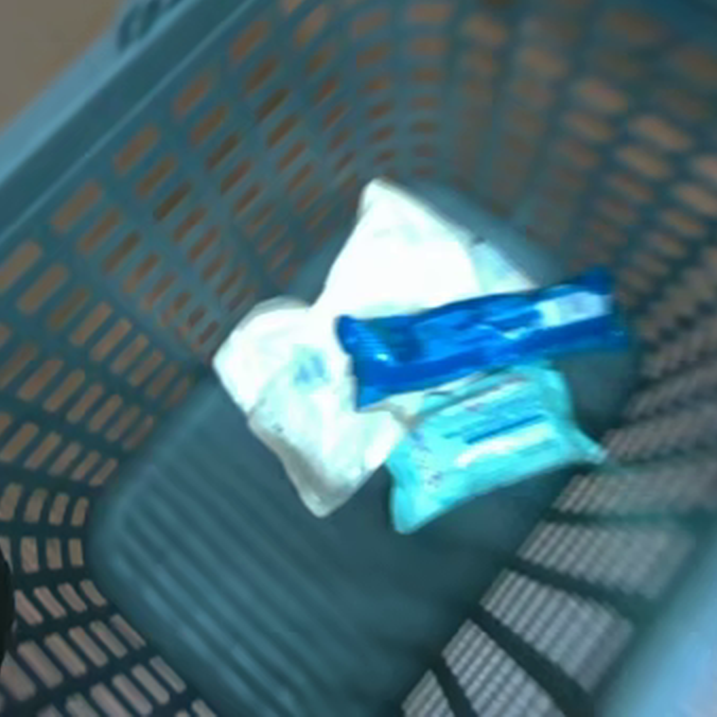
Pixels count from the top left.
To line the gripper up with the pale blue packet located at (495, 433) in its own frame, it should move 83 millimetres right and 166 millimetres down.
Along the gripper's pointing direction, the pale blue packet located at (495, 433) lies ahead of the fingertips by 282 millimetres.
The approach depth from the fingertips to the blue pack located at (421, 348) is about 290 millimetres.
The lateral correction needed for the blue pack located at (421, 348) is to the right.
